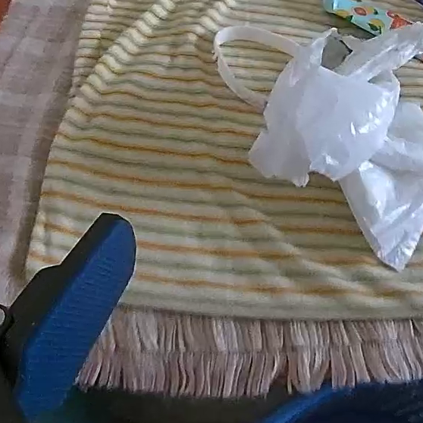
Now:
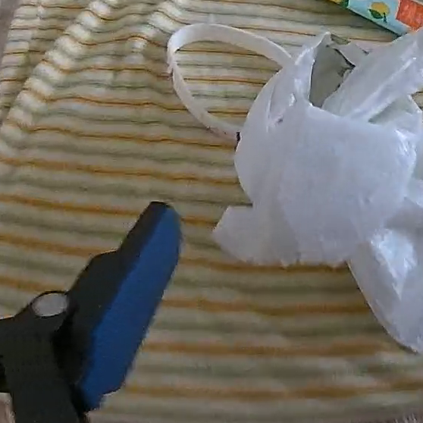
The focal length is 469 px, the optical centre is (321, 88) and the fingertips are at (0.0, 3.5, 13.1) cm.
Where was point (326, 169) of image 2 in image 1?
[329, 103]
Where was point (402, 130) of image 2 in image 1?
[384, 89]
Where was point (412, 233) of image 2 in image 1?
[393, 173]
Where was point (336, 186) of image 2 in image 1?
[336, 115]
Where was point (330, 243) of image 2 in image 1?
[330, 160]
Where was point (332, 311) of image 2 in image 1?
[330, 232]
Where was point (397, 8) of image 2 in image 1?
[390, 24]
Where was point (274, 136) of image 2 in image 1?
[295, 87]
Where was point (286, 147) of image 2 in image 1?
[304, 90]
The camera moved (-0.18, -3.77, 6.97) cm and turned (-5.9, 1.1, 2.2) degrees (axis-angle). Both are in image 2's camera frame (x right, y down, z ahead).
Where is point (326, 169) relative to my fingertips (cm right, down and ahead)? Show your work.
Same point in image 1: (329, 103)
Lens distortion: small
Corrected for the turn = (329, 103) rotated by (5.9, -1.1, -2.2) degrees = (320, 55)
Disparity in y = 55 - 169 = -114 px
Pixels from centre = 55 - 88 = -33 px
Depth = (focal length * move down - pixels from centre * move ahead) / disparity = (469 * (-3.77) - (-33) * 6.97) / (-114) = (-1768.13 - (-230.01)) / (-114) = -1538.12 / (-114) = 13.5 cm
Right of the camera = (x - centre x) * depth / focal length = (326 - 321) * 13.5 / 469 = 0.1 cm
Down from the camera = (y - centre y) * depth / focal length = (169 - 88) * 13.5 / 469 = 2.3 cm
From the fingertips = (right, down, depth) - fingertips = (0.1, 2.3, 13.5) - (0.0, 3.5, 13.1) = (0.1, -1.2, 0.4) cm
Between the fingers? maybe
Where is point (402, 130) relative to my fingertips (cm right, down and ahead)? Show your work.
Same point in image 1: (384, 89)
Lens distortion: small
Corrected for the turn = (384, 89) rotated by (5.9, -1.1, -2.2) degrees = (374, 38)
Disparity in y = 38 - 130 = -92 px
Pixels from centre = 38 - 88 = -50 px
Depth = (focal length * move down - pixels from centre * move ahead) / disparity = (469 * (-3.77) - (-50) * 6.97) / (-92) = (-1768.13 - (-348.5)) / (-92) = -1419.63 / (-92) = 15.4 cm
Right of the camera = (x - centre x) * depth / focal length = (402 - 321) * 15.4 / 469 = 2.7 cm
Down from the camera = (y - centre y) * depth / focal length = (130 - 88) * 15.4 / 469 = 1.4 cm
From the fingertips = (right, down, depth) - fingertips = (2.7, 1.4, 15.4) - (0.0, 3.5, 13.1) = (2.7, -2.1, 2.3) cm
Between the fingers? no
